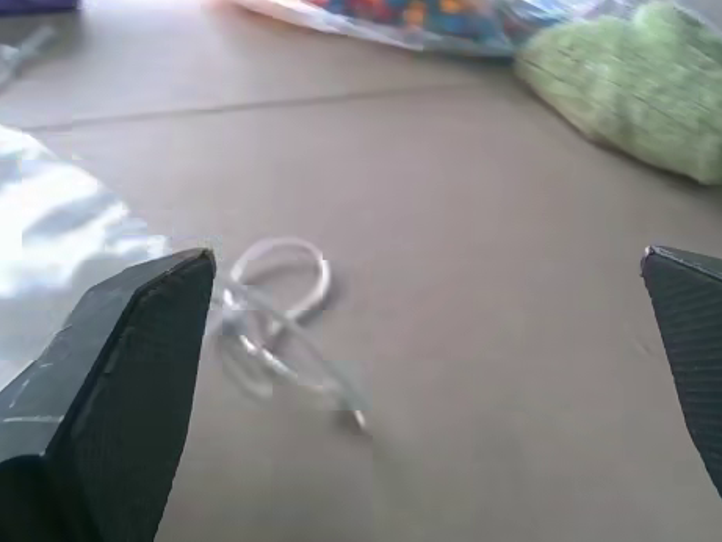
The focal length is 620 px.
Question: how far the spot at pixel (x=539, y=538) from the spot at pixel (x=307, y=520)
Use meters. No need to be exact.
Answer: Around 0.05 meters, point to point.

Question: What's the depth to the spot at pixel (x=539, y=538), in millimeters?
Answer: It's 137 millimeters away.

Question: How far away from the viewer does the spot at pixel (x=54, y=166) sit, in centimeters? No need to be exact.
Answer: 16 centimeters.

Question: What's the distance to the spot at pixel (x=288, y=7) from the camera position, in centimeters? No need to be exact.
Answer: 37 centimeters, roughly.

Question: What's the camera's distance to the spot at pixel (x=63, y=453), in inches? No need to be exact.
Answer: About 2 inches from the camera.

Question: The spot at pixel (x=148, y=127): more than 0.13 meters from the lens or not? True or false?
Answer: true

